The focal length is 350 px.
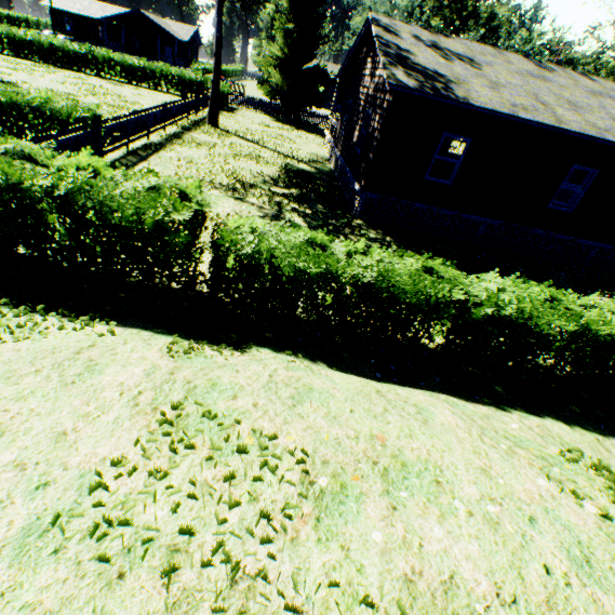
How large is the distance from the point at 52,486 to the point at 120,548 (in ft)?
2.57

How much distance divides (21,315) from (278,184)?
38.3 ft

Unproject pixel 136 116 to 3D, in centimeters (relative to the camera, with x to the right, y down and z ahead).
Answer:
(-727, -813, 1406)

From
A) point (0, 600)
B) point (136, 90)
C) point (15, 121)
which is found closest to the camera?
point (0, 600)

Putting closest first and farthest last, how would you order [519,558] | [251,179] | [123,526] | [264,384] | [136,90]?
1. [123,526]
2. [519,558]
3. [264,384]
4. [251,179]
5. [136,90]

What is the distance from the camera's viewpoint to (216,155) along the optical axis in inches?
649

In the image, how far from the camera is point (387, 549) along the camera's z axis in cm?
265

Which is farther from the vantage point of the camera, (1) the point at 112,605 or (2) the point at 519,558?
(2) the point at 519,558

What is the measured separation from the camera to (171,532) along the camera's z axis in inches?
97.2

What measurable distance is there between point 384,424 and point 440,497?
974 mm

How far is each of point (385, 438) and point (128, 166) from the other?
1302 centimetres

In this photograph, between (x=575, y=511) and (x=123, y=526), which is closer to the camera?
(x=123, y=526)

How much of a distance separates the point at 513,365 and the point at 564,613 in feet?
16.4

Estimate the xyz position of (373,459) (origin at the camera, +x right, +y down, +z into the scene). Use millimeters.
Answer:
(631, 1473, 3451)

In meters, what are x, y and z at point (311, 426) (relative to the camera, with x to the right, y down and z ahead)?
(0.04, 1.24, 3.69)

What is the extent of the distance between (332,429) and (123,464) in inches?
77.7

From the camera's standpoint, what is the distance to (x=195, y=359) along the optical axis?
4.69 metres

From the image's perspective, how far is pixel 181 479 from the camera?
286cm

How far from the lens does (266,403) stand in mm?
3880

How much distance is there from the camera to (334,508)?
9.50 ft

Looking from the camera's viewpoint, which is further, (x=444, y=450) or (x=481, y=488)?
(x=444, y=450)

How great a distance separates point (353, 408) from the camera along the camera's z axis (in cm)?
422

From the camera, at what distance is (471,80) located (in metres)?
11.3
